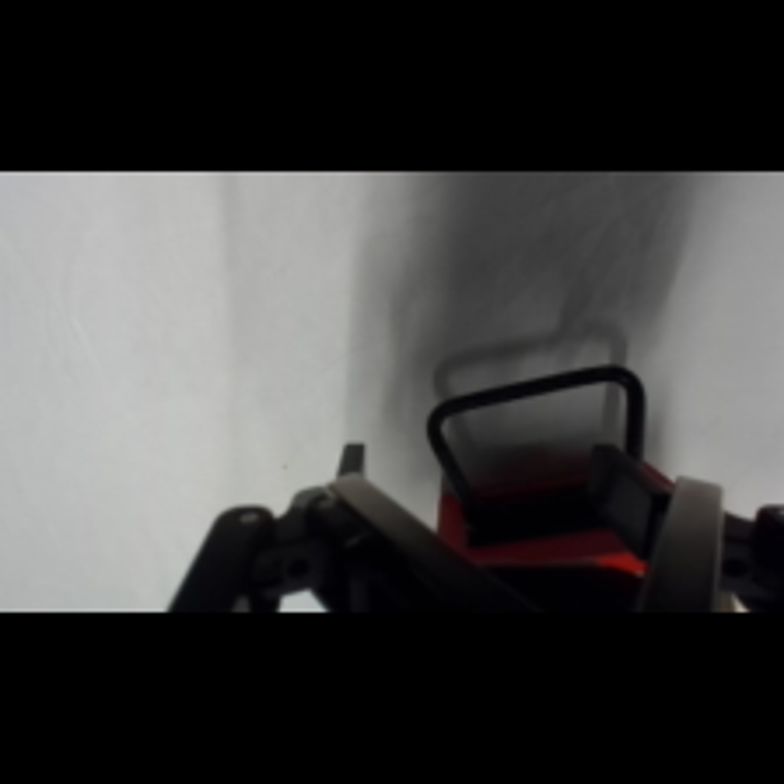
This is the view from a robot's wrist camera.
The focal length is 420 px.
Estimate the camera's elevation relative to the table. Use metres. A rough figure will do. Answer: 0.24 metres.
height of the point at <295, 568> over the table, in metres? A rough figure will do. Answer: 0.15 metres.
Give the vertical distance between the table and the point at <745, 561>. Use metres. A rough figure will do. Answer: 0.14 metres.
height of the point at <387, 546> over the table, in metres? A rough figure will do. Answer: 0.16 metres.
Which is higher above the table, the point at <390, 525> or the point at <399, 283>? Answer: The point at <390, 525>.
